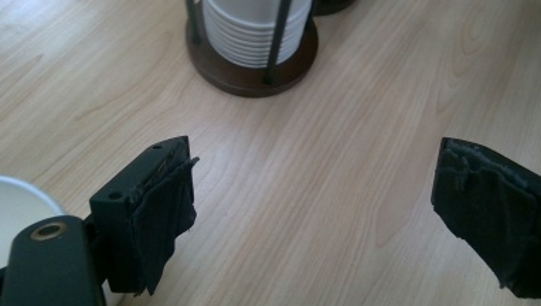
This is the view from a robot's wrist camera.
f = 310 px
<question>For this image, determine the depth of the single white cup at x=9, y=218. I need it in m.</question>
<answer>0.138m</answer>
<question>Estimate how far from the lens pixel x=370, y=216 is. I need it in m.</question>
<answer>0.216m</answer>
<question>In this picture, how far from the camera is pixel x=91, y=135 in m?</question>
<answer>0.217m</answer>
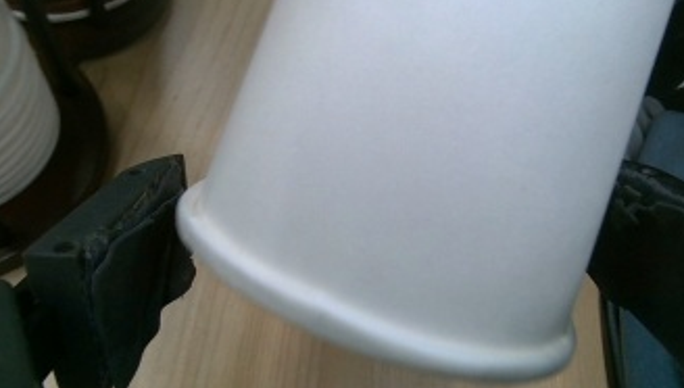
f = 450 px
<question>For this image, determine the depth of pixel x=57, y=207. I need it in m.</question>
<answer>0.165m</answer>
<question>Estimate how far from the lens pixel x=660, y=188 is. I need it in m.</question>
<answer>0.073m</answer>
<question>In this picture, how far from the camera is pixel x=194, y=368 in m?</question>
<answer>0.166m</answer>
